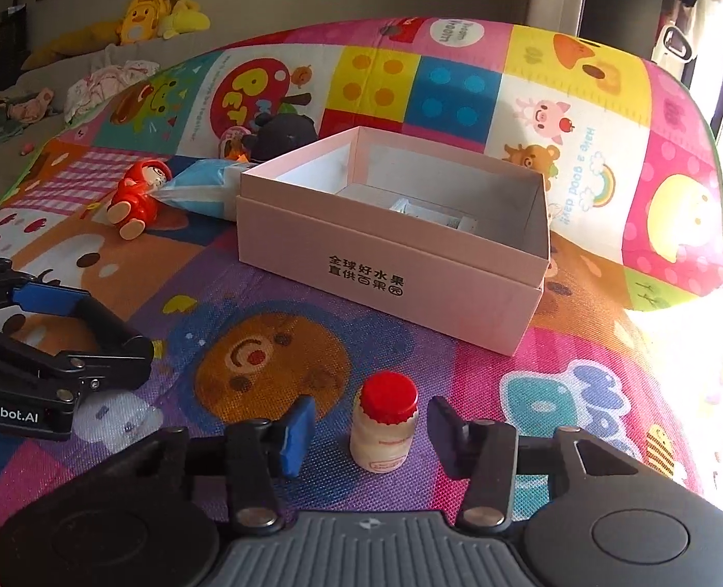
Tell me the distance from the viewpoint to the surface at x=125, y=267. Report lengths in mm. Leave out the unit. 256
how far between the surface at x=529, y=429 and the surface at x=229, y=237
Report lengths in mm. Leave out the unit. 258
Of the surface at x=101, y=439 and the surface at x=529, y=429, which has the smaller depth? surface at x=101, y=439
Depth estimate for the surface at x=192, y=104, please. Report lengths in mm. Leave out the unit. 465
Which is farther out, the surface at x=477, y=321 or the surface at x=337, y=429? surface at x=477, y=321
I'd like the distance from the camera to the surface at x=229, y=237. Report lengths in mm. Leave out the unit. 300
